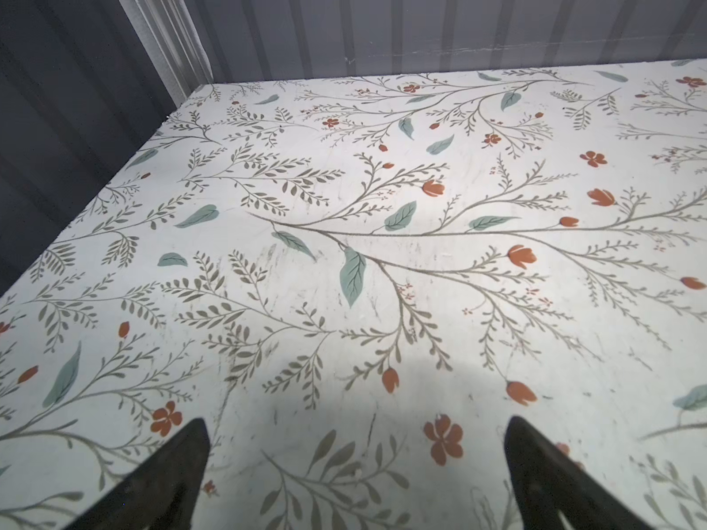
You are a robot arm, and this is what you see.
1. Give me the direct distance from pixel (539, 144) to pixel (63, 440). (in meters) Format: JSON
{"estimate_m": 0.34}
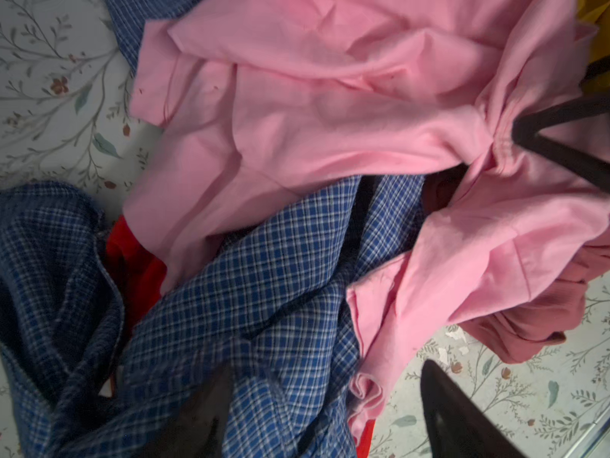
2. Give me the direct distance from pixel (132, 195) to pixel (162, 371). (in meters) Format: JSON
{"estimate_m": 0.11}
